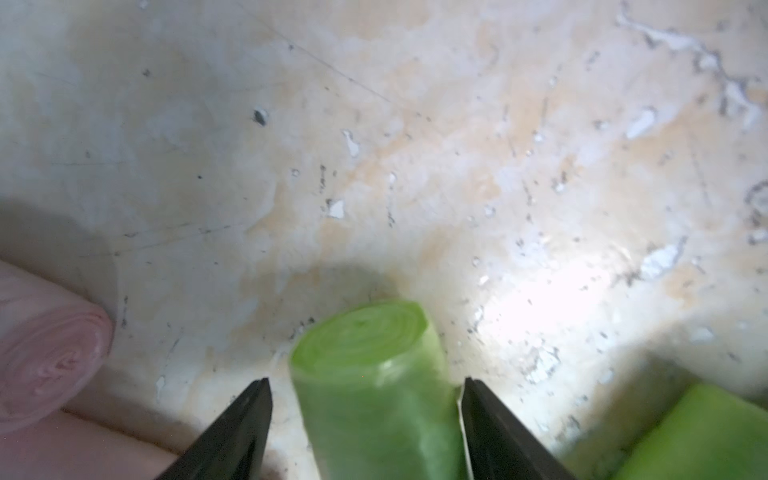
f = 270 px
In the wrist camera view, aligning the jaws with the pink roll seen at (57, 332) takes a move of 124 millimetres to the left and 11 millimetres up.
Projected onto the approach axis, the distance from the fingertips to the pink roll seen at (57, 332) comes to 17 millimetres.
